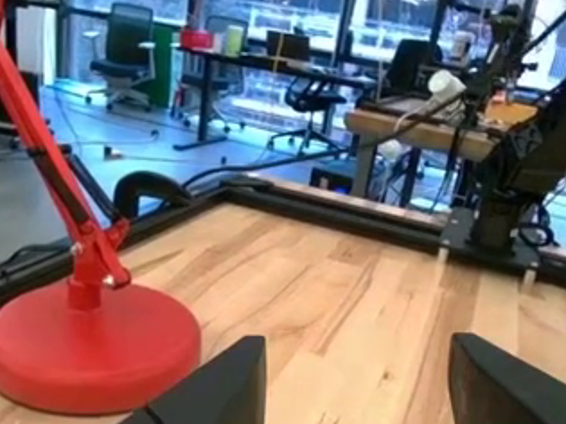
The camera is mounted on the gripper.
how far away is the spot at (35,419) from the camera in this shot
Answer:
0.345 m.
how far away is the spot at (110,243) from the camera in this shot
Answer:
0.406 m.
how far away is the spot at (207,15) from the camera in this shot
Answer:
4.426 m.
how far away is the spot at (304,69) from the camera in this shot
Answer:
3.935 m.
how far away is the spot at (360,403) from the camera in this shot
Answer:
0.405 m.
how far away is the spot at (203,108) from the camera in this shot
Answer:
4.455 m.
